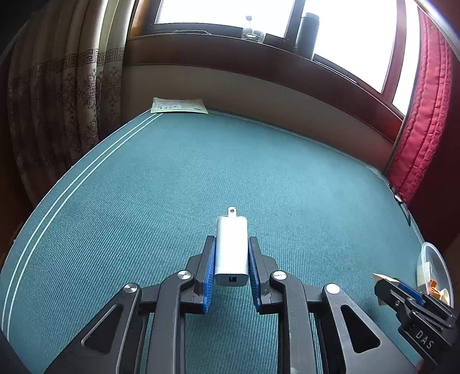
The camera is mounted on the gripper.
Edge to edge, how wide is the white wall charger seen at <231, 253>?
approximately 2.1 cm
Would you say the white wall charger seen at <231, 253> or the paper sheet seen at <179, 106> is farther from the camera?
the paper sheet
